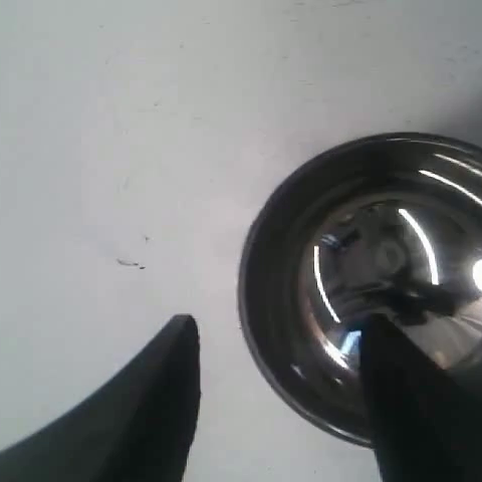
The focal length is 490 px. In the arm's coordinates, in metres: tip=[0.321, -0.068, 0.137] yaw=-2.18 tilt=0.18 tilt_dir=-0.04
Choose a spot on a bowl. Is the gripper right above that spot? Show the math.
Bowl: at (425, 232)
Where the gripper would land: (295, 262)
Error right in the picture ~ 0.047 m
Error up in the picture ~ 0.012 m
Picture right, in the arm's axes = (cos(yaw), sin(yaw)) = (cos(-2.18), sin(-2.18)) = (-0.572, -0.820)
Picture up, in the arm's axes = (-sin(yaw), cos(yaw)) = (0.820, -0.572)
Move = error right * picture right + error up * picture up = 0.047 * (-0.572, -0.820) + 0.012 * (0.820, -0.572) = (-0.017, -0.045) m
New position = tip + move = (0.321, -0.068) + (-0.017, -0.045) = (0.304, -0.113) m
Distance to move = sqrt((-0.017)**2 + (-0.045)**2) = 0.048 m
Lined up (within 0.02 m)? 0.048 >= 0.02, so no
